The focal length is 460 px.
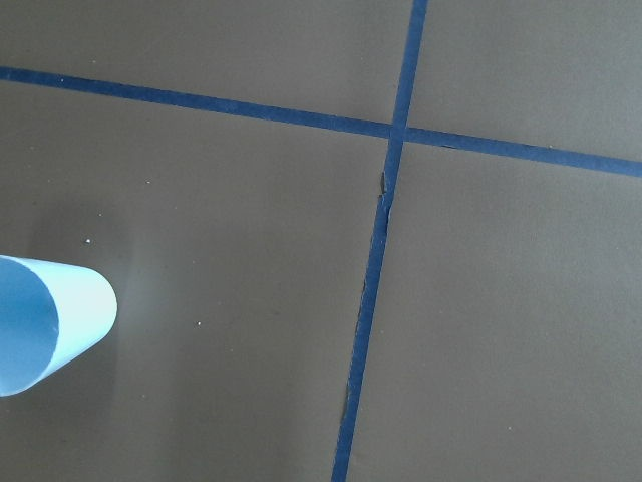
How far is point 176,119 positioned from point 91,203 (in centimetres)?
8.6

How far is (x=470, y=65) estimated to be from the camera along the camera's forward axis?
1.058 feet

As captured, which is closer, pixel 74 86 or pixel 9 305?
pixel 9 305

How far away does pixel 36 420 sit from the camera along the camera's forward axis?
336 mm

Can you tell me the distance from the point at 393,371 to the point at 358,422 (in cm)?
4.4

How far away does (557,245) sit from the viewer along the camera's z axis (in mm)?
319

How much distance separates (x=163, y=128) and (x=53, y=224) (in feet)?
0.349

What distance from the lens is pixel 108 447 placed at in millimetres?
333

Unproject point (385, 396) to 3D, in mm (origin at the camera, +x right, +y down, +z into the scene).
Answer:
(44, 109, 324)

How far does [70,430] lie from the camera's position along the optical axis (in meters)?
0.335

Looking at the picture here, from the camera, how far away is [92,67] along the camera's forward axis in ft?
1.103

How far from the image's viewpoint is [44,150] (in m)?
0.338

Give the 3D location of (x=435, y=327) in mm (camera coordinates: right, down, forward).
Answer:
(79, 61, 322)

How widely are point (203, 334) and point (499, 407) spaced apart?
0.697 ft

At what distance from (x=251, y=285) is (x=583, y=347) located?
0.233 metres

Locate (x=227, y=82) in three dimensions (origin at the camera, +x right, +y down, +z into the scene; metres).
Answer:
(-0.068, -0.112, 0.331)

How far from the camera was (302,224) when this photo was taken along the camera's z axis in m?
0.328

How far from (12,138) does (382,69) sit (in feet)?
0.897

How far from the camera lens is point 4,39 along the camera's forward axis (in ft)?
1.115

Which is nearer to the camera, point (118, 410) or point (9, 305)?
point (9, 305)

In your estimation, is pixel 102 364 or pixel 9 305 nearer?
pixel 9 305
